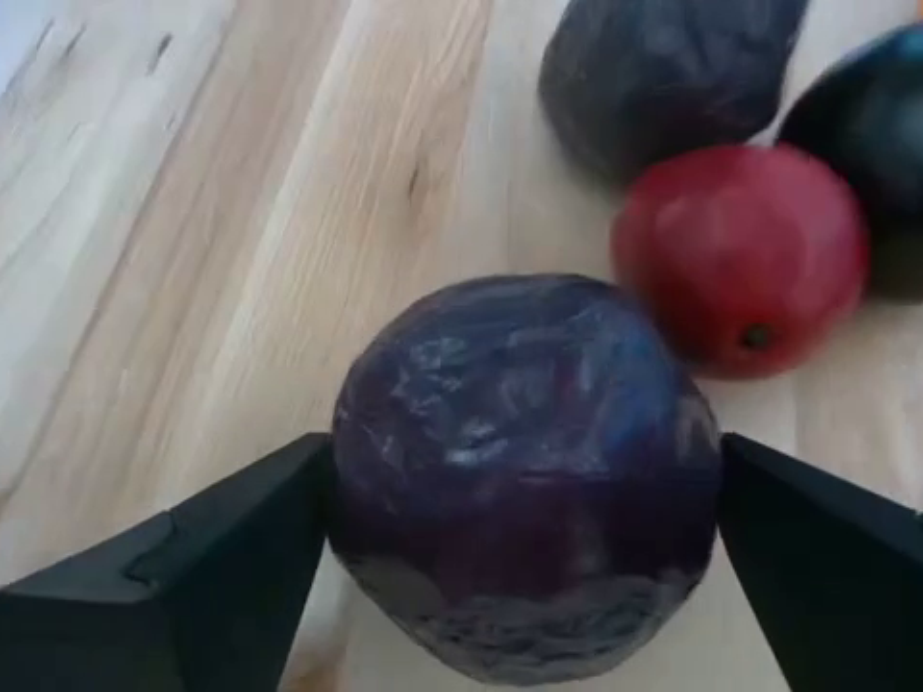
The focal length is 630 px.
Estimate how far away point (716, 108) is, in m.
0.128
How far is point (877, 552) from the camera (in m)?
0.068
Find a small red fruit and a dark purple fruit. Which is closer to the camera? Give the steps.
Small red fruit: at (743, 250), depth ≈ 10.9 cm
Dark purple fruit: at (520, 385), depth ≈ 8.4 cm
Comparison: 8.4 < 10.9
Closer to the camera: dark purple fruit
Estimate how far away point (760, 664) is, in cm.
12.1
